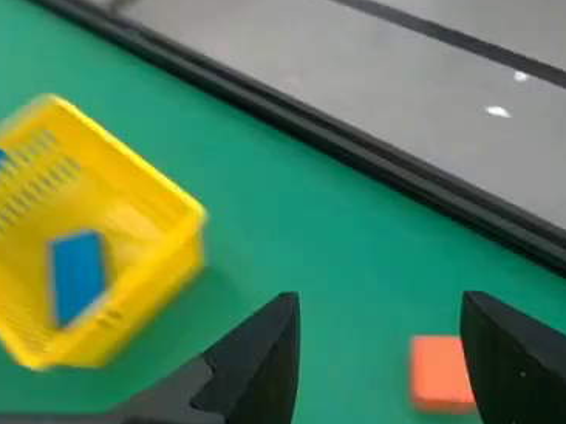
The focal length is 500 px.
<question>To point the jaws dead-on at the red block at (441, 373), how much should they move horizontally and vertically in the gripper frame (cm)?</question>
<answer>Go 4.3 cm right and 9.6 cm down.</answer>
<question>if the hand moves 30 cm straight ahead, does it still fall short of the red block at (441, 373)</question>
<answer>No.</answer>
